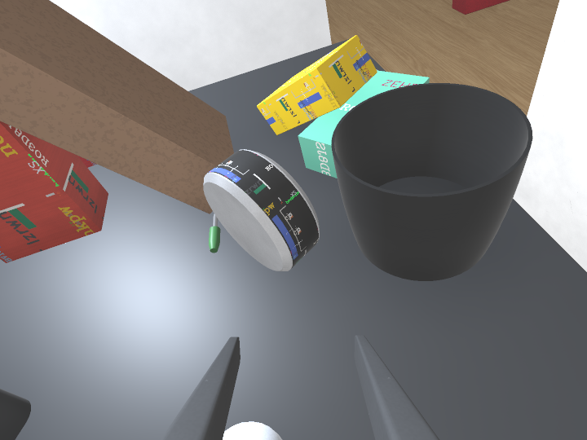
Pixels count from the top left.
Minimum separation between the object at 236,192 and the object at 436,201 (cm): 1.9 cm
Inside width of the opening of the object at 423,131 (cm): 10.2 cm
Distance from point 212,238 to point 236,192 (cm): 9.4 cm
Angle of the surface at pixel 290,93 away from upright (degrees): 0 deg
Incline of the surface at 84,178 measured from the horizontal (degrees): 90 deg
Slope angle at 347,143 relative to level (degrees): 89 deg
